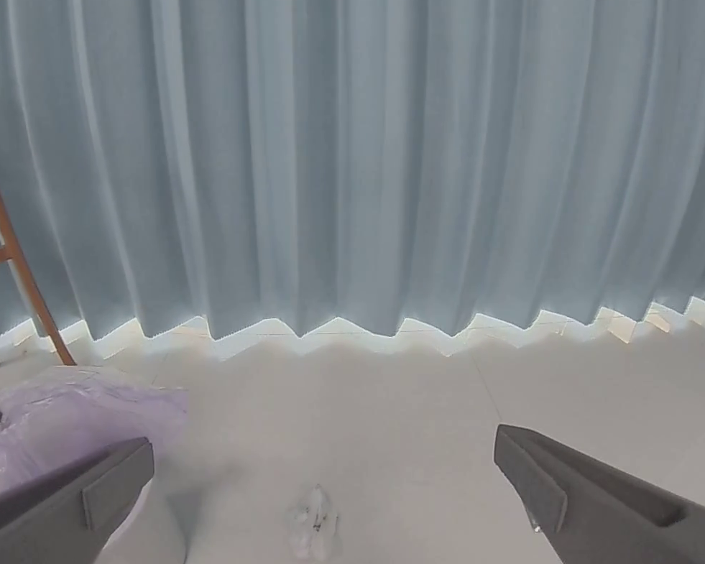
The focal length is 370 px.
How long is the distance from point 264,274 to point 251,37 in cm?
56.5

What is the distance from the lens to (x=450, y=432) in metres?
0.735

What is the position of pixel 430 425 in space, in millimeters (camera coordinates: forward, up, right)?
(752, -301, 165)

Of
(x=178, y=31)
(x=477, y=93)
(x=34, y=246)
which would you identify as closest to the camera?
(x=178, y=31)

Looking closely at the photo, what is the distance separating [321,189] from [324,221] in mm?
80

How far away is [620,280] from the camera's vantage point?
3.027 ft

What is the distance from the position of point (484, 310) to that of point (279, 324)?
57.7cm

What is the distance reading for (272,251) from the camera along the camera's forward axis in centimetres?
90.6

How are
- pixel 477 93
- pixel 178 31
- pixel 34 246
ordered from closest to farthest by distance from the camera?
pixel 178 31, pixel 477 93, pixel 34 246

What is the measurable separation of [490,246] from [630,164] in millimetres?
410

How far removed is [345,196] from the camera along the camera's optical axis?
0.846 m

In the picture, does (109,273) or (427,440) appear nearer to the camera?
(427,440)

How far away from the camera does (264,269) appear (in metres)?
0.935

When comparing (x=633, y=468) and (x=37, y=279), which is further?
(x=37, y=279)

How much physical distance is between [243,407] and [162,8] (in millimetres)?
843

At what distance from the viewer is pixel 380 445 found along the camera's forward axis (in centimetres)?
70.7

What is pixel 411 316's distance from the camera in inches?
38.62

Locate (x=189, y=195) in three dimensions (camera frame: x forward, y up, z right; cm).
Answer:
(73.6, 18.4, -34.8)

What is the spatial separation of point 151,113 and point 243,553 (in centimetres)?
88.6

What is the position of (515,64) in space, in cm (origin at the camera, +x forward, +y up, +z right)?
(67.6, 45.2, 35.0)

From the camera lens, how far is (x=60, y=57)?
23.75 inches

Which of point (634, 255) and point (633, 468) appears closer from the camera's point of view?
point (633, 468)

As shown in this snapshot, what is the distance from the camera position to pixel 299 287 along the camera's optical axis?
882 millimetres
